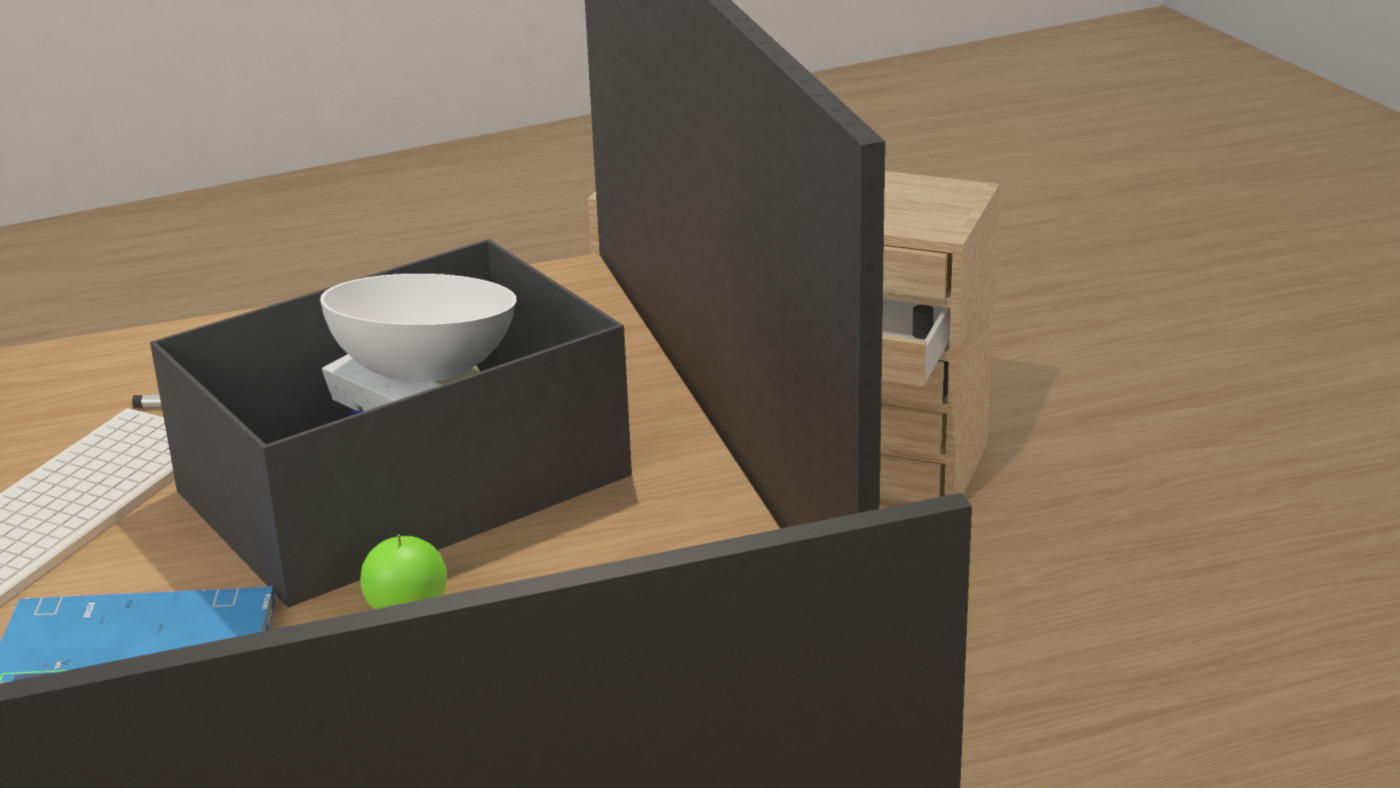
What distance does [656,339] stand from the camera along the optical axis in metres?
2.324

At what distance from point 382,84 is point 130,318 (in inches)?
40.09

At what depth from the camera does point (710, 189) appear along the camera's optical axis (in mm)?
2002

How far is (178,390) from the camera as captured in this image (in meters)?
1.938

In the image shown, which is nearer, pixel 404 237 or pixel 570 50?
pixel 404 237

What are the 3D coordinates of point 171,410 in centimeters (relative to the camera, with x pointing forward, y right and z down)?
(197.8, -51.5, 1.6)

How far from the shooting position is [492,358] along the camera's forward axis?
2215 millimetres

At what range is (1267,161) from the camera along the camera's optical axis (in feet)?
16.041

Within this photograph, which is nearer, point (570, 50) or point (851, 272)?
point (851, 272)

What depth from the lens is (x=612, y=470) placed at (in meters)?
2.033

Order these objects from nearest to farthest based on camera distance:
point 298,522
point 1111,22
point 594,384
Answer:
point 298,522 < point 594,384 < point 1111,22

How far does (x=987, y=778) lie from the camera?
115.11 inches

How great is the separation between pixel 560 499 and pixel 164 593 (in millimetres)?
391

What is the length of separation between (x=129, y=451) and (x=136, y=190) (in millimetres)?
2937

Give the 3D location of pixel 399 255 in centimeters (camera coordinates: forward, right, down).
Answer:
(456.2, -67.6, -31.1)

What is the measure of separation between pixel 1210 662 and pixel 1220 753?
22.3 centimetres

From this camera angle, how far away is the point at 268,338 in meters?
2.040
